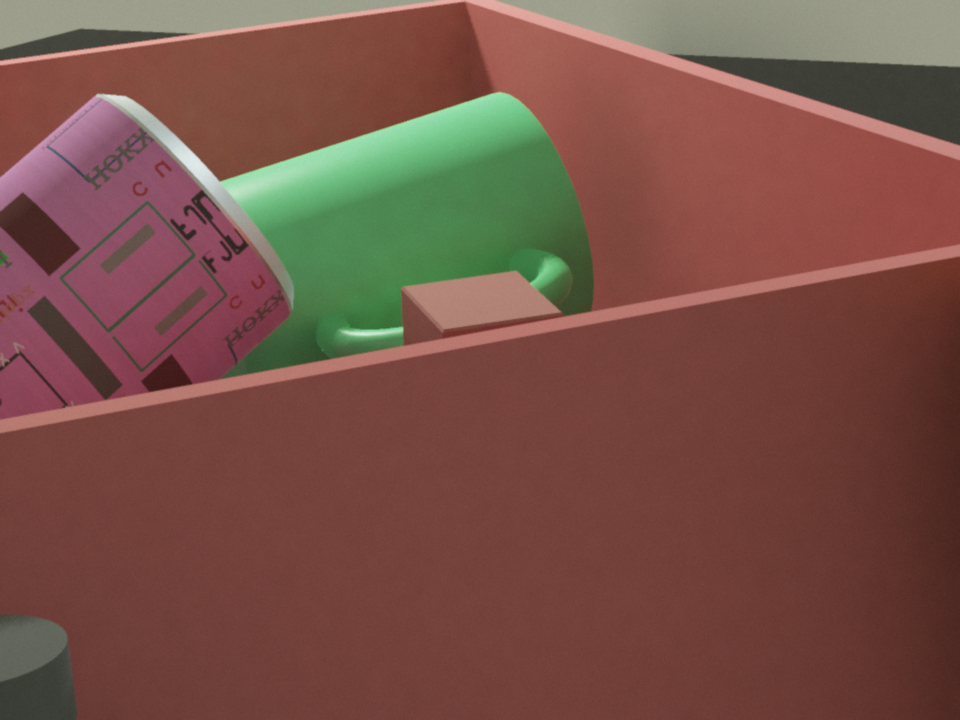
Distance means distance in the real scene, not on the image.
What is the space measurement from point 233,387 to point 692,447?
0.308 feet

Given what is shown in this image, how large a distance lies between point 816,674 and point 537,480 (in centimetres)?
7.8

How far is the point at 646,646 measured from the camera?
1.689 ft

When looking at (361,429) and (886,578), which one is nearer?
(361,429)

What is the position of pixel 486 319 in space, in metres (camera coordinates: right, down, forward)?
(0.002, -0.010, 0.649)

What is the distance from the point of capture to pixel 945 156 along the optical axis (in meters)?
0.606

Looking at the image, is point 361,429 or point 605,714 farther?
point 605,714

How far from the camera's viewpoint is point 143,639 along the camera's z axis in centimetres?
47.6

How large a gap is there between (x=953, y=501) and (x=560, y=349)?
96mm

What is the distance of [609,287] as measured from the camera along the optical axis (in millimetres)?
812

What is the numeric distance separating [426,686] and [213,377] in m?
0.174

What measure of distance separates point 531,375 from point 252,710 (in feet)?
0.267

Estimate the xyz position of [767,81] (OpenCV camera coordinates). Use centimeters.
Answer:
(59.7, -57.9, 543.3)

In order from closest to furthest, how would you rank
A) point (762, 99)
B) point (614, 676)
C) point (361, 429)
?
point (361, 429)
point (614, 676)
point (762, 99)

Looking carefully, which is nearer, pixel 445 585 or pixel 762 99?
pixel 445 585

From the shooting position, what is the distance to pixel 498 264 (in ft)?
2.436

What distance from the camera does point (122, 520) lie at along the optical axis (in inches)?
18.45

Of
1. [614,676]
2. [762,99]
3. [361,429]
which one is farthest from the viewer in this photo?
[762,99]

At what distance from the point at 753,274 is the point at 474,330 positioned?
10.3 cm

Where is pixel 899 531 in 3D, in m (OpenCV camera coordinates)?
(0.085, 0.035, 0.530)

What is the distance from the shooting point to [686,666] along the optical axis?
0.519m

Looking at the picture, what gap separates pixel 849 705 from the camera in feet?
1.758

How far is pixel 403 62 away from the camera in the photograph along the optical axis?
2.903 ft
